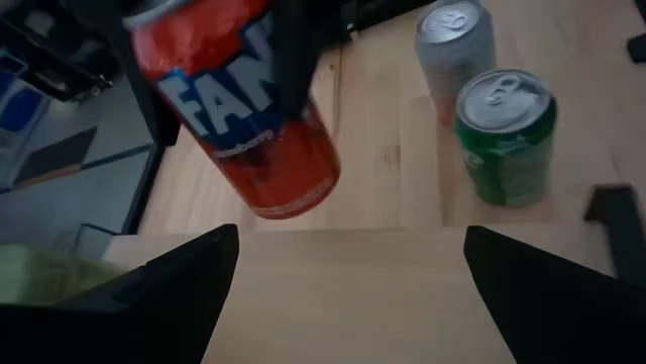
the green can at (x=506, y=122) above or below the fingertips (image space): above
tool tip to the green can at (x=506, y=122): 16 cm
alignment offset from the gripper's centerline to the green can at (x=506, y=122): right: 11 cm, then up: 2 cm
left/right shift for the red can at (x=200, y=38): left: 6 cm
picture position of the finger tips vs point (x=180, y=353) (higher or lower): higher
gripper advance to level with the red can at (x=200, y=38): 4 cm
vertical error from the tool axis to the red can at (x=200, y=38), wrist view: up: 7 cm
